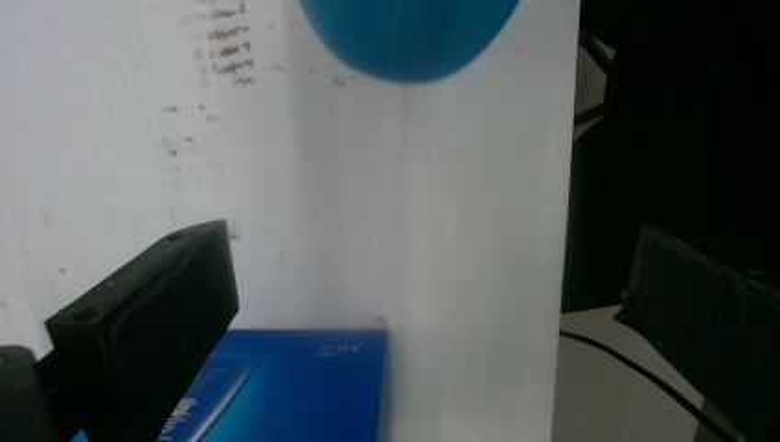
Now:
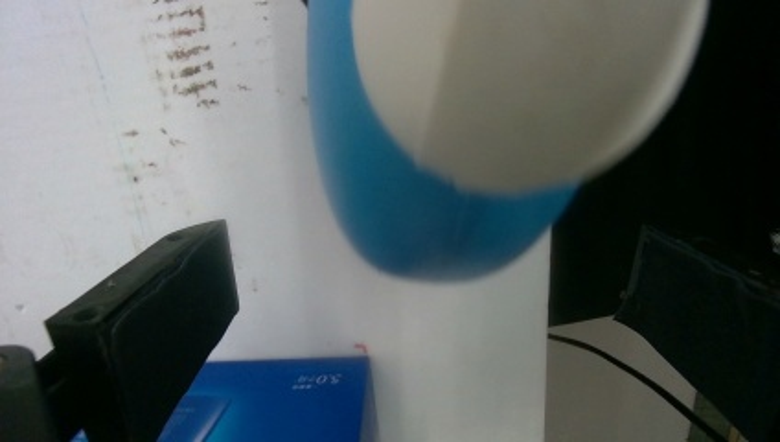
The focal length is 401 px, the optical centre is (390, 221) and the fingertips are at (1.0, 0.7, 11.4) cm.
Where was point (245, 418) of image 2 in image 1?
[270, 383]
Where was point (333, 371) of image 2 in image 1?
[354, 341]
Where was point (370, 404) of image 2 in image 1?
[387, 378]
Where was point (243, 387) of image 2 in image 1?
[269, 350]
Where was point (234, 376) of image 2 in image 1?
[261, 339]
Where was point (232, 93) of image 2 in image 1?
[268, 72]
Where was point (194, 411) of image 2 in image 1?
[223, 371]
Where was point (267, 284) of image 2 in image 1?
[292, 256]
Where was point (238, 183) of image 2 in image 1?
[269, 159]
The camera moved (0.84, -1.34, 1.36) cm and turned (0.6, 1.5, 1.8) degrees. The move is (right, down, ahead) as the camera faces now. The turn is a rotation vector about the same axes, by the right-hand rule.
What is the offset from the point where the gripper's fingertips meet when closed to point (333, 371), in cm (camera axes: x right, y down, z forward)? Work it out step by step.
Match in image 1: (354, 341)
Lens distortion: small
Corrected for the turn = (354, 341) rotated by (-0.6, -1.5, -1.8) degrees = (347, 347)
Shift in y = 347 - 371 = -24 px
Pixels from centre = 347 - 221 = 126 px
Depth = (focal length * move down - pixels from centre * move ahead) / shift = (401 * (-1.34) - 126 * 1.36) / (-24) = (-537.34 - 171.36) / (-24) = -708.7 / (-24) = 29.5 cm
Right of the camera = (x - centre x) * depth / focal length = (333 - 390) * 29.5 / 401 = -4.2 cm
Down from the camera = (y - centre y) * depth / focal length = (371 - 221) * 29.5 / 401 = 11.0 cm
Offset = (right, down, depth) - fingertips = (-4.2, 11.0, 29.5) - (1.0, 0.7, 11.4) = (-5.2, 10.3, 18.1) cm
Would the fingertips close on that exact spot? no
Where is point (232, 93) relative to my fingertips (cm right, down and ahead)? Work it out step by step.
Match in image 1: (268, 72)
Lens distortion: small
Corrected for the turn = (268, 72) rotated by (-0.6, -1.5, -1.8) degrees = (252, 80)
Shift in x = 252 - 232 = 20 px
Pixels from centre = 252 - 390 = -138 px
Depth = (focal length * move right - pixels from centre * move ahead) / shift = (401 * 0.84 - (-138) * 1.36) / 20 = (336.84 - (-187.68)) / 20 = 524.52 / 20 = 26.2 cm
Right of the camera = (x - centre x) * depth / focal length = (232 - 390) * 26.2 / 401 = -10.3 cm
Down from the camera = (y - centre y) * depth / focal length = (93 - 221) * 26.2 / 401 = -8.4 cm
Offset = (right, down, depth) - fingertips = (-10.3, -8.4, 26.2) - (1.0, 0.7, 11.4) = (-11.3, -9.1, 14.8) cm
Would the fingertips close on that exact spot? no
